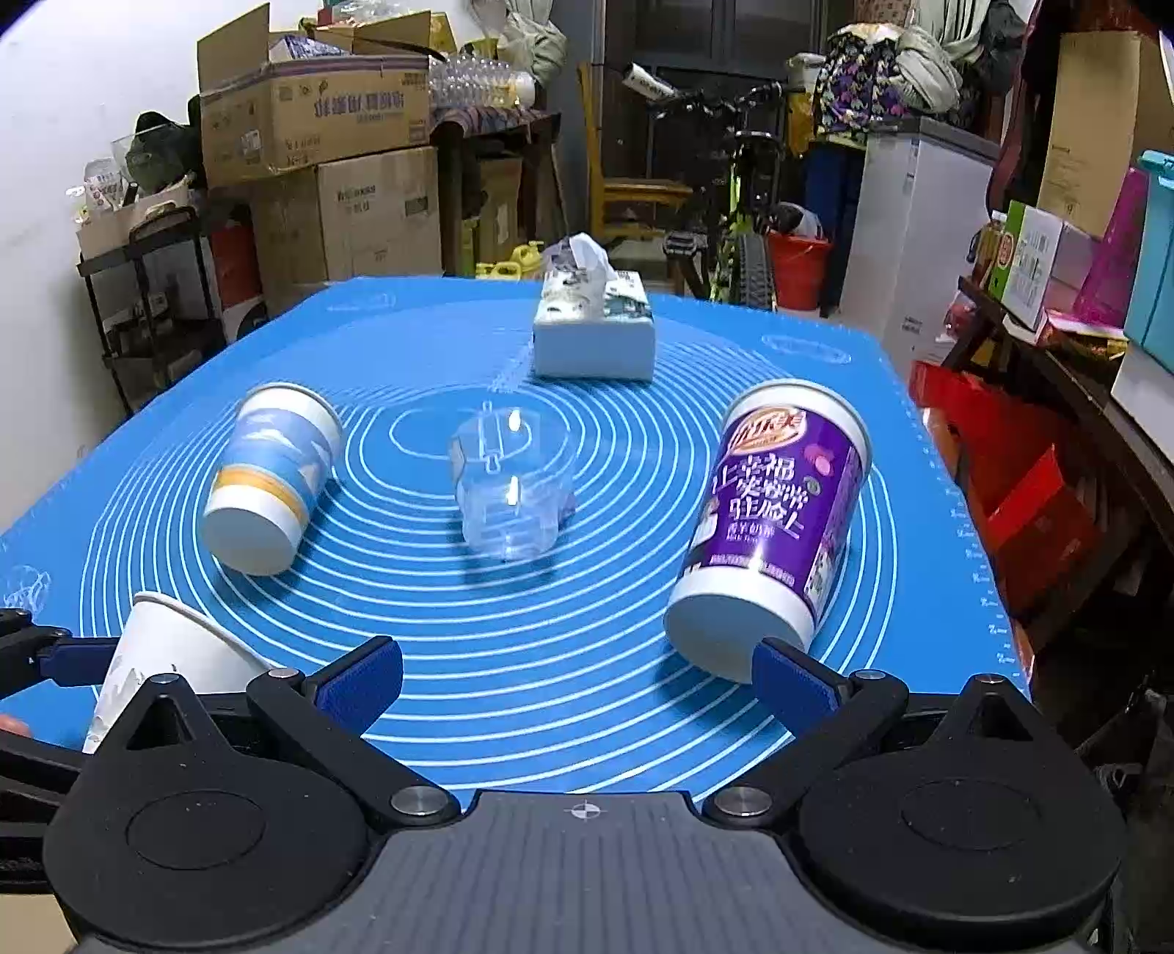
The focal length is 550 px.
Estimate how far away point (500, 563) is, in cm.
25.3
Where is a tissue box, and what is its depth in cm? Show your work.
Pixel: (577, 343)
Endpoints: (534, 325), (653, 326)
Apparent size = √((653 - 534)² + (326 - 325)²) = 119 px
Real size ≈ 8.3 cm
Depth = focal length · real size / apparent size = 550 · 8.3 / 119 = 38.4 cm
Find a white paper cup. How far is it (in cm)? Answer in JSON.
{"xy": [283, 448], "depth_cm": 22.9}
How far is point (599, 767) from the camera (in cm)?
17.5
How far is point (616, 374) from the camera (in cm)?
39.2
